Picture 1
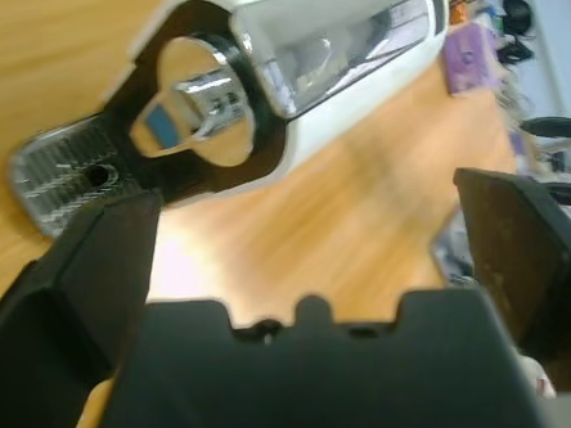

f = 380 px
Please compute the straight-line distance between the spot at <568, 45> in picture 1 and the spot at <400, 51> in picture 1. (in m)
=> 2.518 metres
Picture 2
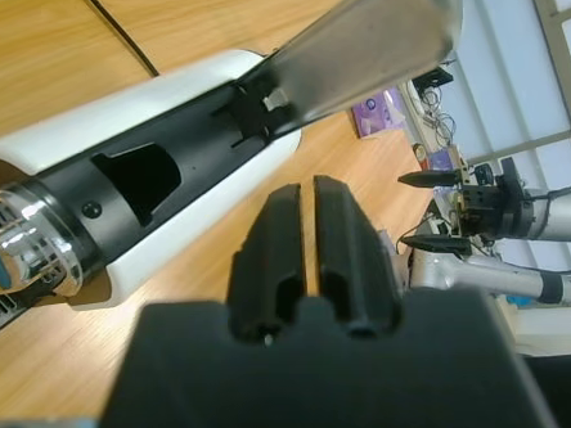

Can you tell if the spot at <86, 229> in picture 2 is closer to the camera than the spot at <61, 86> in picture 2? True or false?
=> true
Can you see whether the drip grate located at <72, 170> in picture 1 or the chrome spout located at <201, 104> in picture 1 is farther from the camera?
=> the drip grate
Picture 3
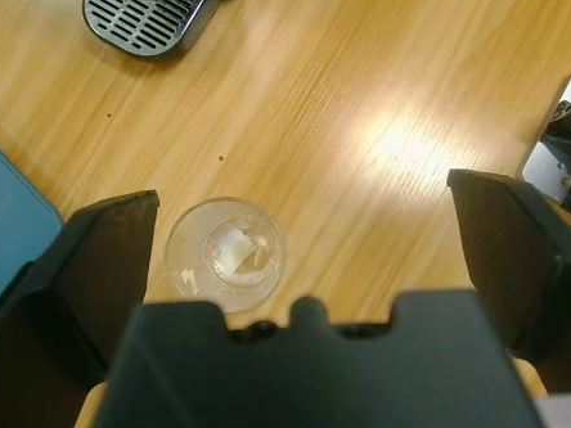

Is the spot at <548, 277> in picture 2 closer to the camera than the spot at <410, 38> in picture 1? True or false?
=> false
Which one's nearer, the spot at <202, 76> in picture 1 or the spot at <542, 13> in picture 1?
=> the spot at <202, 76> in picture 1
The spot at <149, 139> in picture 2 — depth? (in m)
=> 0.212 metres
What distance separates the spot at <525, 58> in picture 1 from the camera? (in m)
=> 2.044 metres
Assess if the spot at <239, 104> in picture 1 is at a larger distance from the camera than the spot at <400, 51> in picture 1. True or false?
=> false
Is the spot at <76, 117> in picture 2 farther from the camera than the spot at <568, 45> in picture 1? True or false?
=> false
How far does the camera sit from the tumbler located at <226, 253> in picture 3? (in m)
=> 0.311 metres
